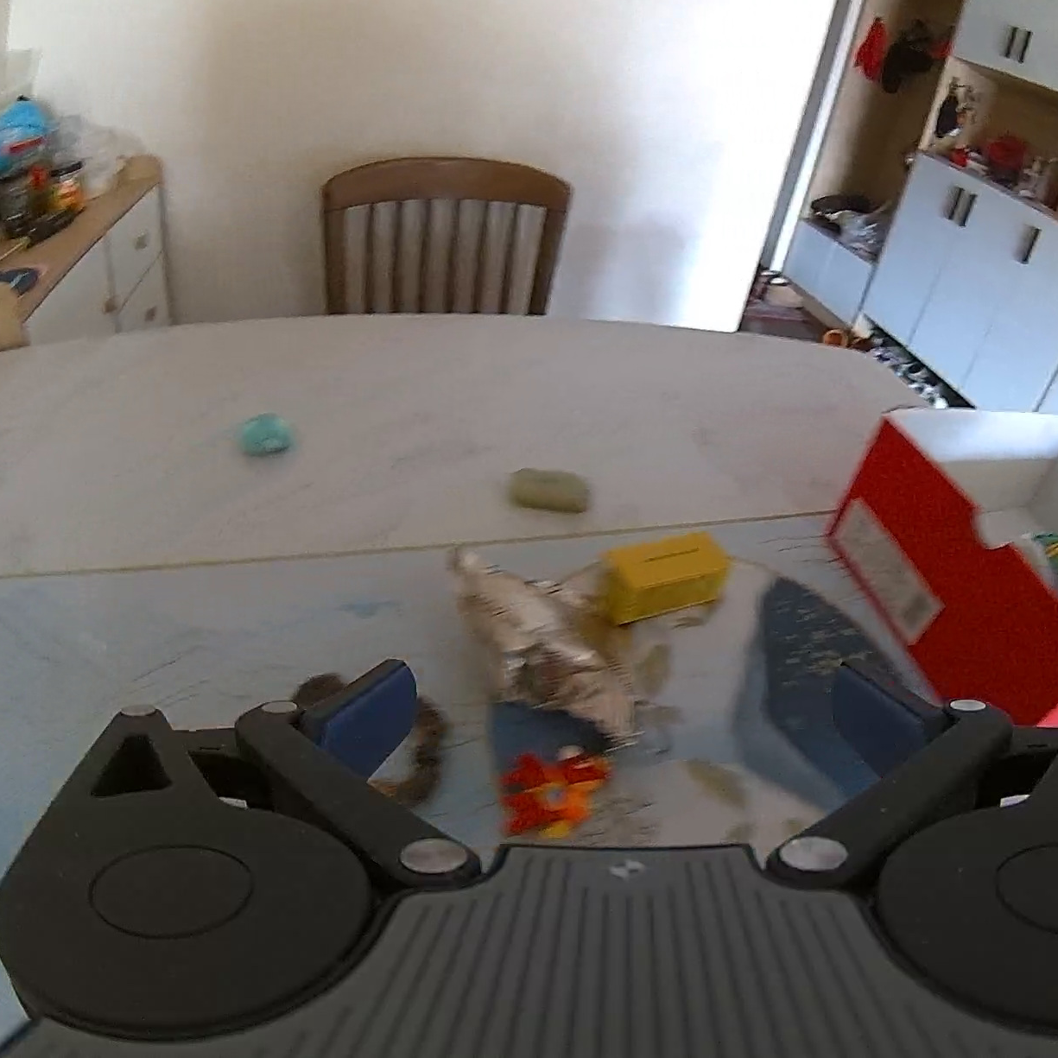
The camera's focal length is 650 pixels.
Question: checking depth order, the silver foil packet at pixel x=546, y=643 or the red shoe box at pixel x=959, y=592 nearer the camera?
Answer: the silver foil packet

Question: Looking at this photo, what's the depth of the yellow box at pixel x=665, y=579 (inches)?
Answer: about 13.5 in

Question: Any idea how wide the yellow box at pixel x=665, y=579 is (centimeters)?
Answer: about 4.2 cm

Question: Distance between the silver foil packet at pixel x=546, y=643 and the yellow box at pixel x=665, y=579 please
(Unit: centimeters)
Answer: about 8.8 cm

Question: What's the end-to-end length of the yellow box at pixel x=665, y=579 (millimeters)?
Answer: about 80 mm

